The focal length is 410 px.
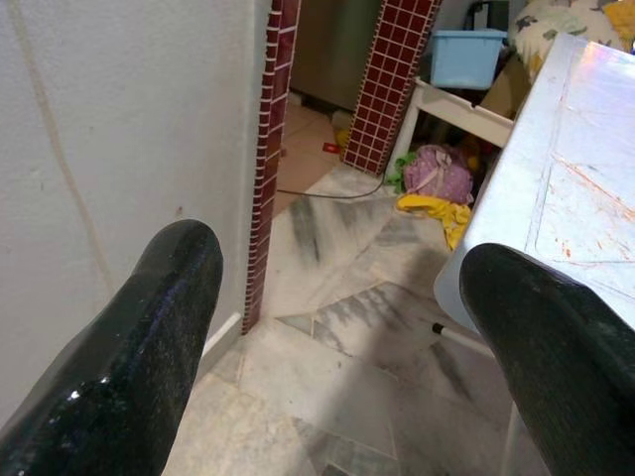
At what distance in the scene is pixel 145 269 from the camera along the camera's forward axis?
0.249 feet

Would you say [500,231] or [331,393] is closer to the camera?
[500,231]

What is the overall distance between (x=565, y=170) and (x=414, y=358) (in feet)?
2.60

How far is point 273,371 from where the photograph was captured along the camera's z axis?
92.9cm

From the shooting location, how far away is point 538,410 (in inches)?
2.96

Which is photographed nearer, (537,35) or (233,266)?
(233,266)

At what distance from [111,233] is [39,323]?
0.400ft

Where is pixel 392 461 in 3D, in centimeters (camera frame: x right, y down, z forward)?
(14.5, 46.0, 83.3)

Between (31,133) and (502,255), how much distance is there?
15.36 inches

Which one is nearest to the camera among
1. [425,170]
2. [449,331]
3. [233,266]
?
[233,266]

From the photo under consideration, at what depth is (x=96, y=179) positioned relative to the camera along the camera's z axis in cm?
41.8

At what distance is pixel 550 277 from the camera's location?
7.8cm

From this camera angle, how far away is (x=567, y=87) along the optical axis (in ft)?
1.61

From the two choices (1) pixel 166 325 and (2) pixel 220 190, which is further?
(2) pixel 220 190

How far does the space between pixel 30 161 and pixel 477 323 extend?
0.39 metres

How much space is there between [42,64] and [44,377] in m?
0.36

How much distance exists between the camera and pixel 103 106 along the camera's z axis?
15.18 inches

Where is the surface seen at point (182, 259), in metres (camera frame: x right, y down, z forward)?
(-0.028, 0.004, 0.080)

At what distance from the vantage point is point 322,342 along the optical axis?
39.64 inches

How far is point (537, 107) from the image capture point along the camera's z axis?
0.41 m

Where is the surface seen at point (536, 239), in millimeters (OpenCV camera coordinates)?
(127, 0, 237)

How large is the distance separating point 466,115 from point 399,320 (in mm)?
760

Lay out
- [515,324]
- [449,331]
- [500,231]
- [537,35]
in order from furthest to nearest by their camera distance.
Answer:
[537,35] > [449,331] > [500,231] > [515,324]
